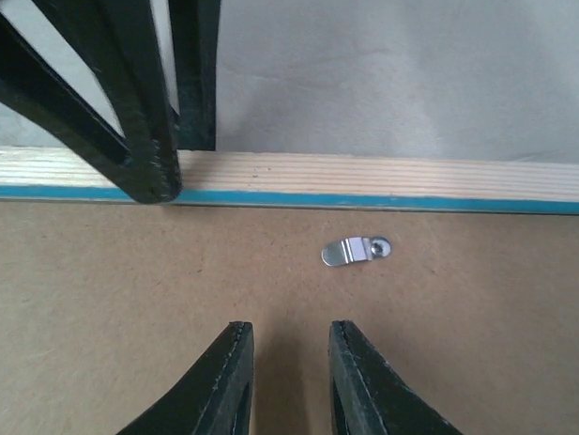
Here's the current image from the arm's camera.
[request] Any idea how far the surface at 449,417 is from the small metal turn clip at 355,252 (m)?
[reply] 0.055
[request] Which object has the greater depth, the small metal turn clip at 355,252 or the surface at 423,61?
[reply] surface at 423,61
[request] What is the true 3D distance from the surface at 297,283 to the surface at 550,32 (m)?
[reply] 0.177
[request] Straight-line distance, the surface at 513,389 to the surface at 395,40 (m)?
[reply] 0.148
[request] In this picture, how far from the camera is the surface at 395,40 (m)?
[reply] 0.170
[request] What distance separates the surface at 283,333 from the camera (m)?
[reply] 0.113
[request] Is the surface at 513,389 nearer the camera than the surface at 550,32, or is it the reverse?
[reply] surface at 513,389
